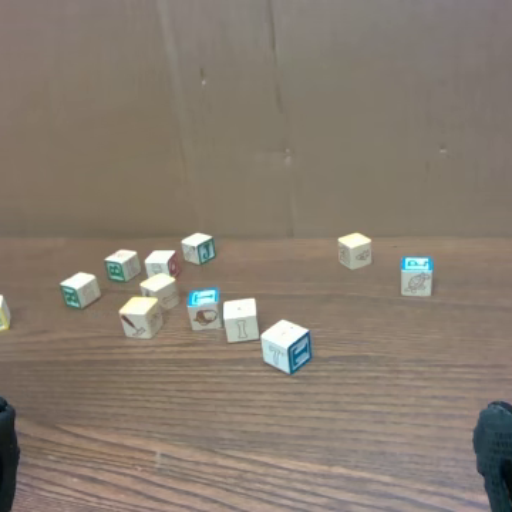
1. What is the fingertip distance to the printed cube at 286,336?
I'd put it at 29.9 cm.
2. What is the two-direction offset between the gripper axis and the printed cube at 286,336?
The gripper should go 2.4 cm to the right and 15.4 cm down.
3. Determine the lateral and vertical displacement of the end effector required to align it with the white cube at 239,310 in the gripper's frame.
The in-plane displacement from the gripper axis to the white cube at 239,310 amounts to 1.8 cm to the left and 15.9 cm down.
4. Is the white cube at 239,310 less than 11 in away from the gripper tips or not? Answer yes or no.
No
